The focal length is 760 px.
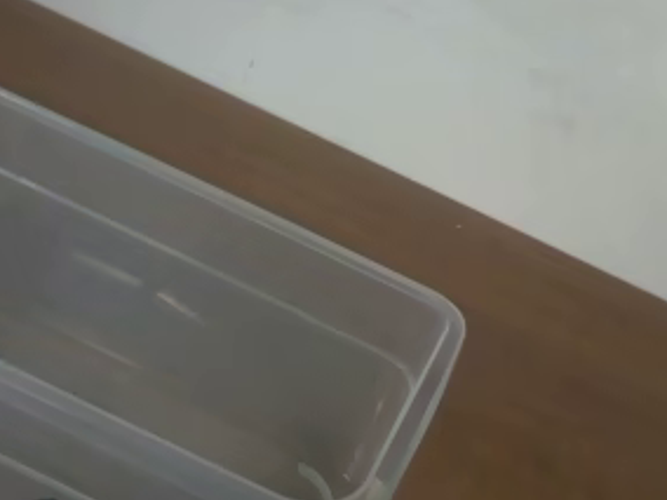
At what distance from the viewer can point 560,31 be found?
1.839 feet

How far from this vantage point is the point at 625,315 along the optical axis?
1.823ft

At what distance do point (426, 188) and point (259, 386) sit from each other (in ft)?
1.117

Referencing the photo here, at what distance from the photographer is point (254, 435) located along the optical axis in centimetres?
34.5

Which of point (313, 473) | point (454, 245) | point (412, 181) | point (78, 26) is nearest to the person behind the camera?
point (313, 473)

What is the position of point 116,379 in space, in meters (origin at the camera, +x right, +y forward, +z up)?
(-0.094, 0.352, -0.057)

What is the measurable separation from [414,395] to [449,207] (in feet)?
1.327

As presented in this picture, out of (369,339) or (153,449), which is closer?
(153,449)

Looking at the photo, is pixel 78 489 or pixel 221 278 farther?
pixel 221 278

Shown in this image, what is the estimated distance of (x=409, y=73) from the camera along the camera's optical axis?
618mm

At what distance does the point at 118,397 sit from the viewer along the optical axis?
13.54 inches

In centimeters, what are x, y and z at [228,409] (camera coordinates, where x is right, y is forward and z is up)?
(-4.5, 35.0, -7.2)

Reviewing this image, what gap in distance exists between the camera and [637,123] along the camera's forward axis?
56.1cm

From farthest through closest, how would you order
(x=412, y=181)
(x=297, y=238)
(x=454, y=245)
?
(x=412, y=181)
(x=454, y=245)
(x=297, y=238)

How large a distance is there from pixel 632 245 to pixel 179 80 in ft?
1.334

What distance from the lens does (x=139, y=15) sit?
0.698 meters

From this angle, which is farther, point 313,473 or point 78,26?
point 78,26

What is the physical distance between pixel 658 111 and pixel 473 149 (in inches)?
5.87

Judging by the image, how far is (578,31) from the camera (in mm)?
555

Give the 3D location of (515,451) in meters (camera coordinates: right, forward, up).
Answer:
(0.095, 0.386, -0.105)

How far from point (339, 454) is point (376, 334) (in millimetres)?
67

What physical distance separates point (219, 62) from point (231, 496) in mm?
544

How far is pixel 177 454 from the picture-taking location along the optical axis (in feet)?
0.649
